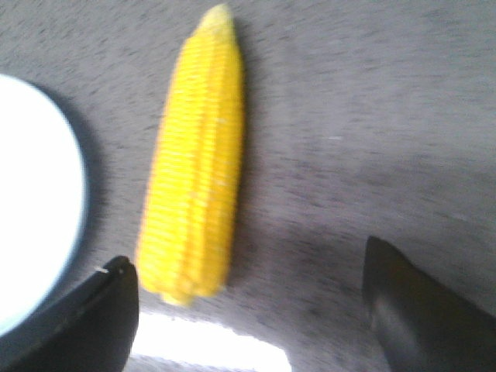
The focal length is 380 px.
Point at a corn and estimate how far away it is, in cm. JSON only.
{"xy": [183, 252], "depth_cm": 18.7}
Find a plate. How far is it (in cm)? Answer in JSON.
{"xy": [43, 190], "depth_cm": 25.1}
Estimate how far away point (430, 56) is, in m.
0.246
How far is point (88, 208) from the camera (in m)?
0.253
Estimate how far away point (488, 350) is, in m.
0.064
